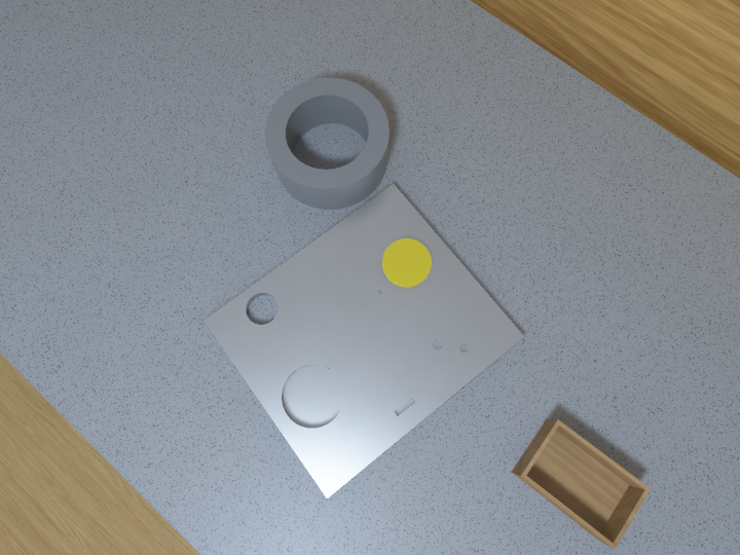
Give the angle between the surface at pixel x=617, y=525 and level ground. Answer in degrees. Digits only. 89
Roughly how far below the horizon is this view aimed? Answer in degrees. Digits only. 75
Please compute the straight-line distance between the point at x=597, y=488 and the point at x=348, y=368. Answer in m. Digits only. 0.231
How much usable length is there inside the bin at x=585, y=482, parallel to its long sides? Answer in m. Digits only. 0.080
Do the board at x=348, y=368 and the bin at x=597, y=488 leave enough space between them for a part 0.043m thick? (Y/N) Y
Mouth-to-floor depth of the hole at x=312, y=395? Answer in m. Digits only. 0.008
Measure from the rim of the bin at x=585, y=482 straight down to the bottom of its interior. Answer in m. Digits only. 0.026
